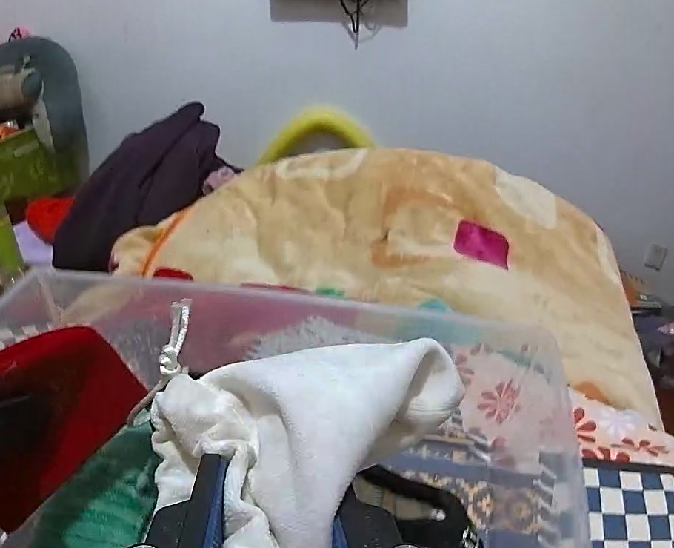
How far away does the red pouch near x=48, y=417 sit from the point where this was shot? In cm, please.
12.5 cm
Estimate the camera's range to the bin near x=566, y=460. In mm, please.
125 mm
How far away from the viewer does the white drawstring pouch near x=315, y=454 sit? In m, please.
0.095 m
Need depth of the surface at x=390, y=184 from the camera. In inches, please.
27.9 in
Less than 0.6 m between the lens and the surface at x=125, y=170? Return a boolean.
false
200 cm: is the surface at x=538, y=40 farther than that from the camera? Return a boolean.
false
